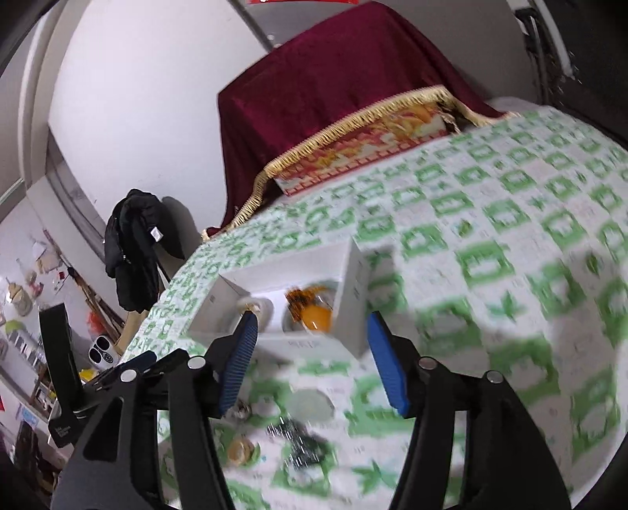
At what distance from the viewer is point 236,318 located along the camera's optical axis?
280 millimetres

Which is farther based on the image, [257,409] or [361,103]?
[361,103]

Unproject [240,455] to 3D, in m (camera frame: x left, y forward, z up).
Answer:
(0.057, 0.137, -0.157)

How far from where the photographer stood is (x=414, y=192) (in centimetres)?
28.4

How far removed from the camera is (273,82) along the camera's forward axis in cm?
38.4

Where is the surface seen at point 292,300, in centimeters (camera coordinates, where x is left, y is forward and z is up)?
(1.7, 20.8, -3.8)

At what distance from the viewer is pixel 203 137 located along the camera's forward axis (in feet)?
2.48

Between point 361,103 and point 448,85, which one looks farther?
point 361,103

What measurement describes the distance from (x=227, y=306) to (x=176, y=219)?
98.4 cm

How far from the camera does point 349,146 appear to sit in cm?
45.0

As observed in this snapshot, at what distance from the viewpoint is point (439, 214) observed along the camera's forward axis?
22.8cm

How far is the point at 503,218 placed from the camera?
0.17m

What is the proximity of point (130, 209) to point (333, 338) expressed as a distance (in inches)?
42.09

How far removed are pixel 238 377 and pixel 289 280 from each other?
7.29 inches

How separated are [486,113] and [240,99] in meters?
0.51

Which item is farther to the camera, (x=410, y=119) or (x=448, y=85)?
(x=410, y=119)

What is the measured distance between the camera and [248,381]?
7.75 inches

